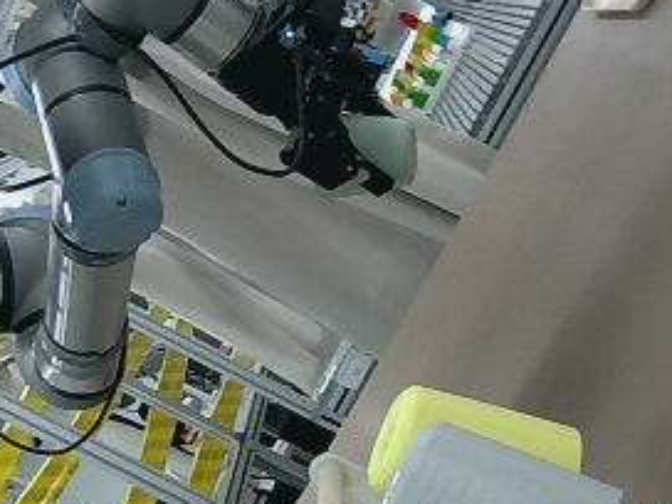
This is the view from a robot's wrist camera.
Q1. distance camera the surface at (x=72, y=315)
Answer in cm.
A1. Estimated at 106.7 centimetres.

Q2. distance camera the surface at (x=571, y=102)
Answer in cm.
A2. Estimated at 135.3 centimetres.

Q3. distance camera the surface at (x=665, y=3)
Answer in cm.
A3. Estimated at 115.9 centimetres.

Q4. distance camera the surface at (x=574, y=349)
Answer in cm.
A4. Estimated at 89.8 centimetres.

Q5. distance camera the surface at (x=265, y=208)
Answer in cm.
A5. Estimated at 222.3 centimetres.

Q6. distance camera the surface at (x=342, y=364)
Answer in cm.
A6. Estimated at 233.3 centimetres.

